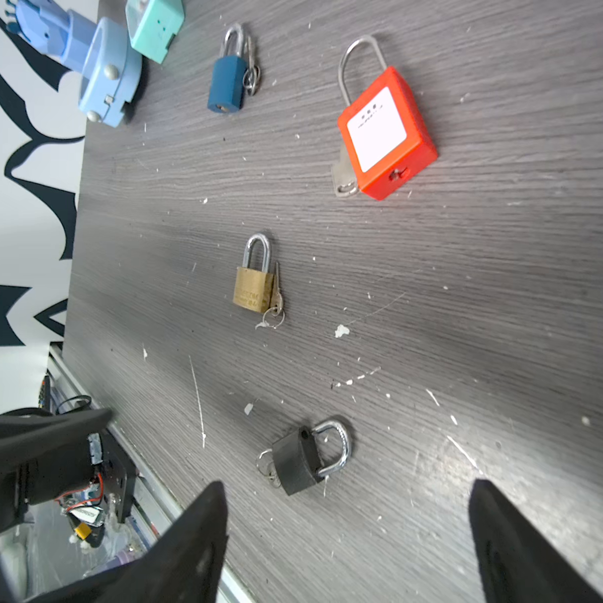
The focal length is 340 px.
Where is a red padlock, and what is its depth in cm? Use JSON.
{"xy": [390, 147], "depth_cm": 16.4}
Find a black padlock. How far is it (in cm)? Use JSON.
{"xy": [300, 472], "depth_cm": 20.1}
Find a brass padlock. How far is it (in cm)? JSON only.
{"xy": [253, 281], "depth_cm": 24.2}
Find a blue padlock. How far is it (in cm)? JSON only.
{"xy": [236, 74], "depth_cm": 26.6}
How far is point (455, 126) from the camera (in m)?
0.166
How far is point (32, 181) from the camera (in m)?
0.560
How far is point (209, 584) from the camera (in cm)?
8.2
